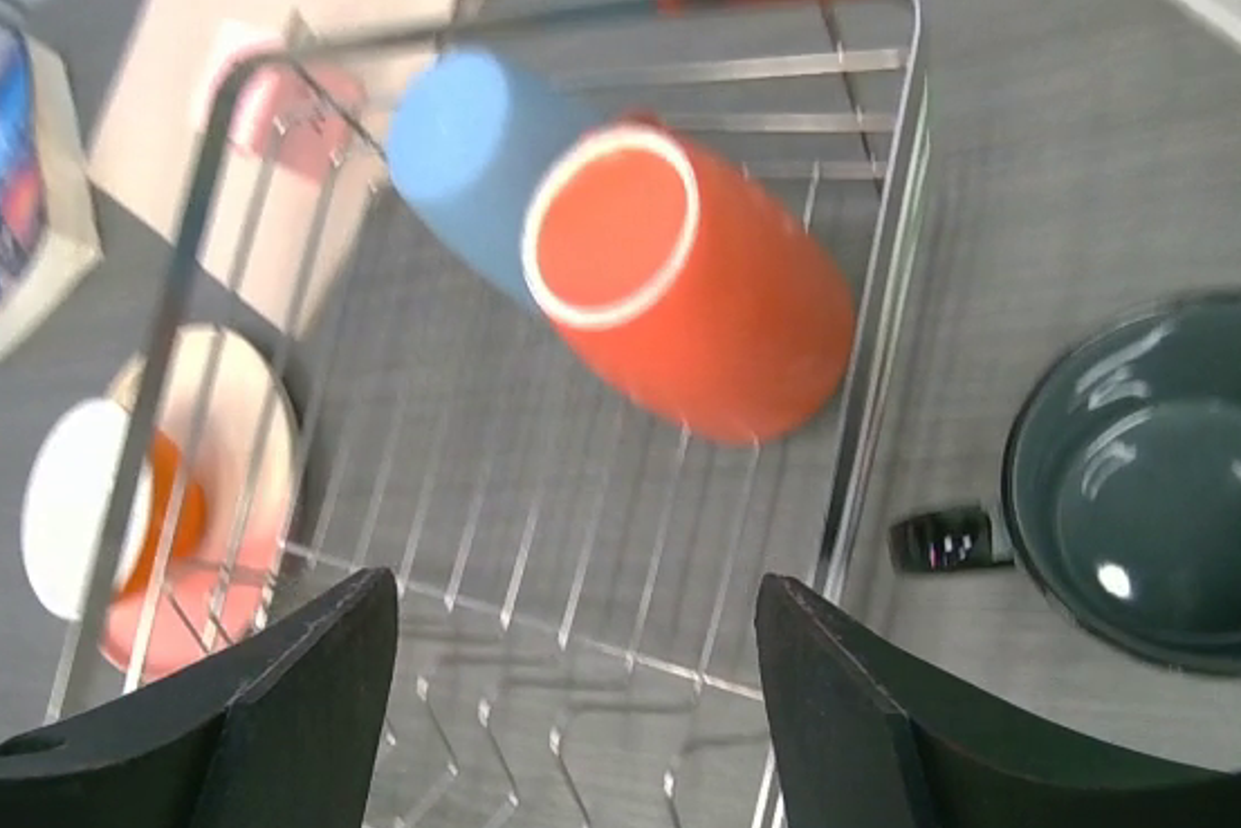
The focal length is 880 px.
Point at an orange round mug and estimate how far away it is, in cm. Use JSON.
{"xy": [678, 277], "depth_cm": 23.1}
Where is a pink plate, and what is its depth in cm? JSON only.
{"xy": [250, 393], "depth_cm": 49.5}
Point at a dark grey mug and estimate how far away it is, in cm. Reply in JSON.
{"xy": [1152, 483], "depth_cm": 27.0}
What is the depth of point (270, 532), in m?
0.47
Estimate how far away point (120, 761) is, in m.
0.06
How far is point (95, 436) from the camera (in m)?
0.48
